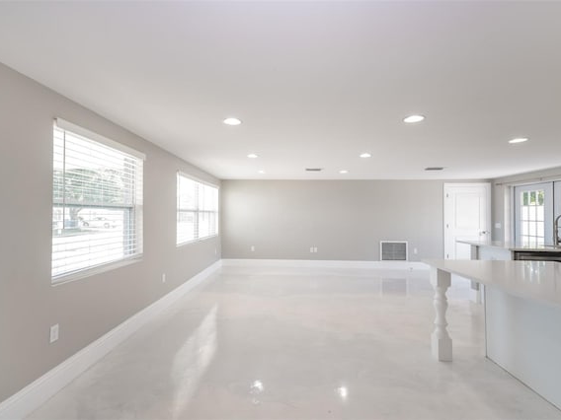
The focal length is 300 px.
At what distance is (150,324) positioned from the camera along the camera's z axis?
3.50 meters

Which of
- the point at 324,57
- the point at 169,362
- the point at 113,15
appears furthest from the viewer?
the point at 169,362

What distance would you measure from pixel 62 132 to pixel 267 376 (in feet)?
8.21

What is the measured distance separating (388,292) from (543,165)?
3.46m

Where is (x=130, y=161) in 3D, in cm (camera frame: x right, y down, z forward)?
(-170, -55, 338)

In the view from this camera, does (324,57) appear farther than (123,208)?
No

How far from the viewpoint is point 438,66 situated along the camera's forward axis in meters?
1.78

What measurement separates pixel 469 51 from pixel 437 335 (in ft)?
7.54

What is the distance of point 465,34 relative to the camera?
1.46m

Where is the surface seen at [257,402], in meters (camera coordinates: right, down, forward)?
(-0.16, 1.32, 2.05)

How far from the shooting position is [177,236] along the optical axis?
471cm

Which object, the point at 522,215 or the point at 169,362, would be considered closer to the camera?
the point at 169,362

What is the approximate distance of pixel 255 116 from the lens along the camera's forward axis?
2661 millimetres

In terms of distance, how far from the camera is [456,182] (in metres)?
7.22

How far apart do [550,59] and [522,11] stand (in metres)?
0.63

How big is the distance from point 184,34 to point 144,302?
3.10m

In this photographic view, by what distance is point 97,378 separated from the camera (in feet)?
7.75

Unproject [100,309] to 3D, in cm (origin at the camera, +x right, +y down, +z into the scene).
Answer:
(-165, 90, 272)

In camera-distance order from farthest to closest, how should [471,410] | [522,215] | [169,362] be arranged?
[522,215], [169,362], [471,410]

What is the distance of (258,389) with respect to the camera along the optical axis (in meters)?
2.21

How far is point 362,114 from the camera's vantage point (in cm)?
262

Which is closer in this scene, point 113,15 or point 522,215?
point 113,15

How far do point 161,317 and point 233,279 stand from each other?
2.30 metres
